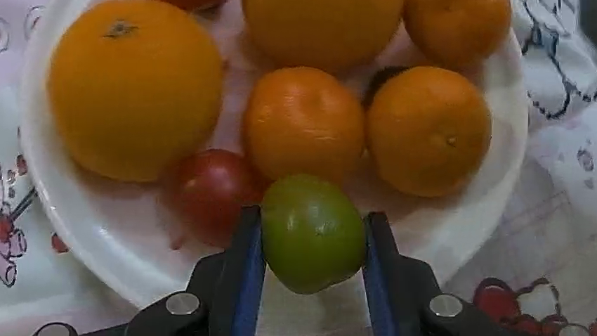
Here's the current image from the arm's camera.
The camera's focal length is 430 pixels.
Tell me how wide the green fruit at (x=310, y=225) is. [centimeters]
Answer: 2.6 cm
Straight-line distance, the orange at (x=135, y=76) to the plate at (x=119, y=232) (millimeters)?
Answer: 55 mm
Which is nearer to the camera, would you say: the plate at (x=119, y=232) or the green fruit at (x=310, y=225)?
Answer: The green fruit
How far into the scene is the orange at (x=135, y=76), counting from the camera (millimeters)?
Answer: 119 mm
